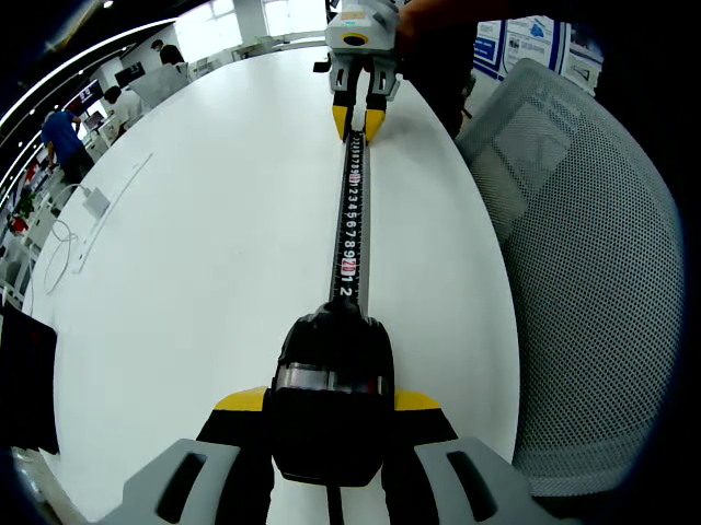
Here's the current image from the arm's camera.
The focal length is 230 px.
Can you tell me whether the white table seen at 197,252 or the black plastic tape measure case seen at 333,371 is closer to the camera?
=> black plastic tape measure case
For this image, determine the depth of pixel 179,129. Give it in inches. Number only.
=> 15.1
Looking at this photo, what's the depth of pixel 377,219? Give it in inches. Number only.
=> 8.1
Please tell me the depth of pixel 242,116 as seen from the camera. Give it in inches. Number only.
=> 13.8
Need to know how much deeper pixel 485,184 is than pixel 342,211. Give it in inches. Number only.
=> 1.4
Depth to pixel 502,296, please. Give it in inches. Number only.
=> 6.5
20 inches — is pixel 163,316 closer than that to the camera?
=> Yes
